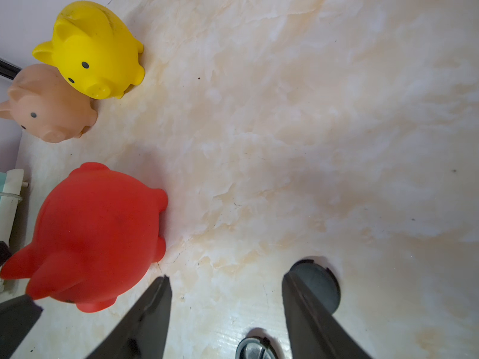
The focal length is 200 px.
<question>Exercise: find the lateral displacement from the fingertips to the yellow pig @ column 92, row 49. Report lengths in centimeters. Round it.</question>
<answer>left by 17</answer>
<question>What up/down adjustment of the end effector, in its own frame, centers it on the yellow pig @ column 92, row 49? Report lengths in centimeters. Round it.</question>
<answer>up by 10</answer>
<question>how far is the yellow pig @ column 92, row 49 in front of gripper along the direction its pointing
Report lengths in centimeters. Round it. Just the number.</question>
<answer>22</answer>
